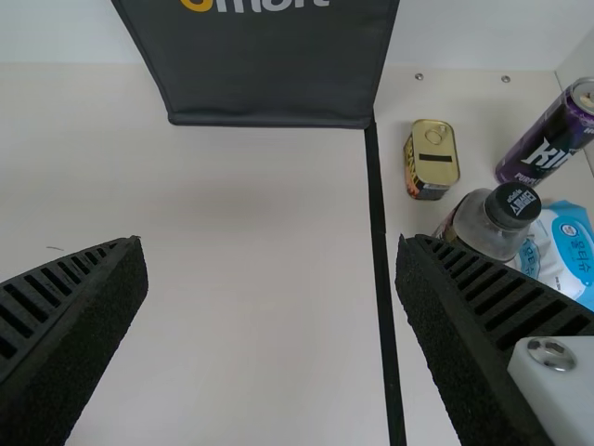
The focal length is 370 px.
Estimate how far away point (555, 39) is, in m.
0.550
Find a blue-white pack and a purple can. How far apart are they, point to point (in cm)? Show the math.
Blue-white pack: pixel (555, 255), depth ≈ 41.3 cm
Purple can: pixel (563, 130), depth ≈ 39.6 cm
Difference in the image plane ≈ 13.9 cm
Depth difference = 41.3 − 39.6 = 1.7 cm
Distance = √(difference in the image plane² + depth difference²) = √(13.9² + 1.7²) = 14.0 cm
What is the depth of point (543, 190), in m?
0.506
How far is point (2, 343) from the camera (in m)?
0.069
